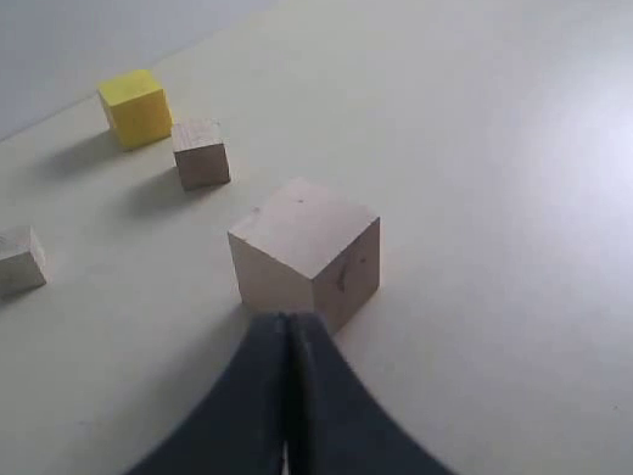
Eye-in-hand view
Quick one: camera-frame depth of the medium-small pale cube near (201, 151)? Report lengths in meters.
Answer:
Around 0.569 m.
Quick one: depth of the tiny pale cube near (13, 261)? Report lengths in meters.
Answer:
Around 0.488 m.
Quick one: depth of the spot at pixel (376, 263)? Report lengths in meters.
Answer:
Around 0.462 m.
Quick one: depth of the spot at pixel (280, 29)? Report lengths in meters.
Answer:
Around 0.847 m.
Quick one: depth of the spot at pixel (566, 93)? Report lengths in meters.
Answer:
Around 0.674 m.
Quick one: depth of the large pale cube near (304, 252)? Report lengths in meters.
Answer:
Around 0.410 m.
